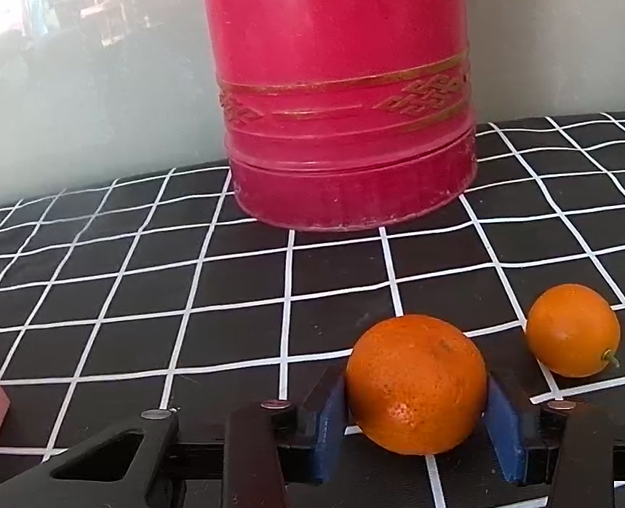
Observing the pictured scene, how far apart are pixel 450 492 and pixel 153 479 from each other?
96 millimetres

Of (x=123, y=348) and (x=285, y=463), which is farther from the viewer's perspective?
(x=123, y=348)

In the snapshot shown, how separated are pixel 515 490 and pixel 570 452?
0.072 m

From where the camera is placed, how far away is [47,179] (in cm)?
41.5

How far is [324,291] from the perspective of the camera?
23.5 centimetres

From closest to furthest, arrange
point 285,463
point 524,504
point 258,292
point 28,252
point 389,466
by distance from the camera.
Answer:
point 285,463 < point 524,504 < point 389,466 < point 258,292 < point 28,252

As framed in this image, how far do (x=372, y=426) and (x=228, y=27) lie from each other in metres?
0.203

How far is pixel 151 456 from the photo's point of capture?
8.3 cm

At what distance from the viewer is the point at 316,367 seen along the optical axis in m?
0.196

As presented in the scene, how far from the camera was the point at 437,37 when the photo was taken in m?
0.244

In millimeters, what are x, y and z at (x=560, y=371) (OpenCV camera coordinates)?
(80, 39, 162)

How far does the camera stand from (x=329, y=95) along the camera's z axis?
24.4 cm

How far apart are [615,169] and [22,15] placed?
43.7 centimetres

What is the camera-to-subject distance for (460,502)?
0.452 feet

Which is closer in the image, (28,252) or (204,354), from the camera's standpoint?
(204,354)

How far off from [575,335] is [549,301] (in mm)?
15

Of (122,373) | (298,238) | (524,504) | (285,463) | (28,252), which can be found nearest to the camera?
(285,463)

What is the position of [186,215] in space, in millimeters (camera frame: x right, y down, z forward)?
(-76, -22, 319)

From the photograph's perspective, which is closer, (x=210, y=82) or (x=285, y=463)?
(x=285, y=463)

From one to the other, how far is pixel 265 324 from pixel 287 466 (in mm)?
126

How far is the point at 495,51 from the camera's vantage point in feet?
1.200

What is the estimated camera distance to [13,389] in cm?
21.0

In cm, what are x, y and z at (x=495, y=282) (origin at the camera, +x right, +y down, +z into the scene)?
(7.6, 1.2, 21.8)
